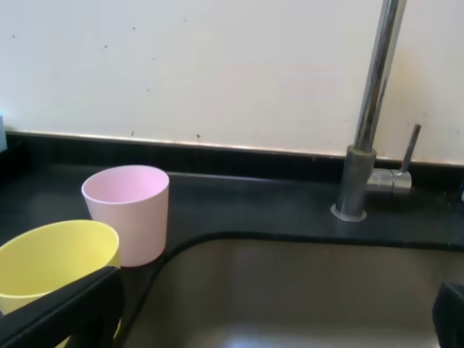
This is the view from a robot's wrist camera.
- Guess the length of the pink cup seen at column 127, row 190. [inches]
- It comes to about 4.0 in.
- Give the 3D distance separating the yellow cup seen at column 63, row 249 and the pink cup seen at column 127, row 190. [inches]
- My estimate is 3.8 in.
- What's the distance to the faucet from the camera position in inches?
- It's 15.7 in away.
